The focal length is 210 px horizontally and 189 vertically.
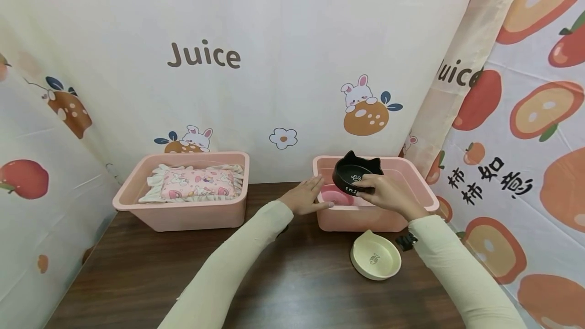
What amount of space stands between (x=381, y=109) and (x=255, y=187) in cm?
50.7

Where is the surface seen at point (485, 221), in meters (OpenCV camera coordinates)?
(0.442, 0.145, 0.485)

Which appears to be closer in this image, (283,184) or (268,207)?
(268,207)

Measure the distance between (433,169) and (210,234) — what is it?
717mm

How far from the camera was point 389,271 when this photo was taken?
1.872 ft

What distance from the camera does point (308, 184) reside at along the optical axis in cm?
58.0

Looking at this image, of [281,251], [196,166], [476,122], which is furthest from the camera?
[196,166]

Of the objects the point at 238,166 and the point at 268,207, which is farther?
the point at 238,166

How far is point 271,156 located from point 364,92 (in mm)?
344

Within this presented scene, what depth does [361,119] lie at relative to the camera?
2.088 feet

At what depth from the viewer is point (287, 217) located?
42.9 cm

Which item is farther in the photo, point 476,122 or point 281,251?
point 281,251

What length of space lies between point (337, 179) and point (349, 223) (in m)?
0.17

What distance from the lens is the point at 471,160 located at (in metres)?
0.50

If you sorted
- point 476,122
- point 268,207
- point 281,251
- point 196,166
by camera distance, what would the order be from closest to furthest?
point 268,207, point 476,122, point 281,251, point 196,166

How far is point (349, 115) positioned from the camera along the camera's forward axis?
623mm

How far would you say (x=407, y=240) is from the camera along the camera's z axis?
0.41 m

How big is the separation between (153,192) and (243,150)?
278 mm

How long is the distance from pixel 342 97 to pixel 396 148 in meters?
0.30

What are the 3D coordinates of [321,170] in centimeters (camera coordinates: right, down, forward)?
(9.4, 1.9, 68.2)

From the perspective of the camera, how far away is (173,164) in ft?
2.31

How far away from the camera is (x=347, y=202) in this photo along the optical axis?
73.5 centimetres

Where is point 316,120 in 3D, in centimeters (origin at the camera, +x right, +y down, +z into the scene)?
(7.1, -14.4, 61.6)
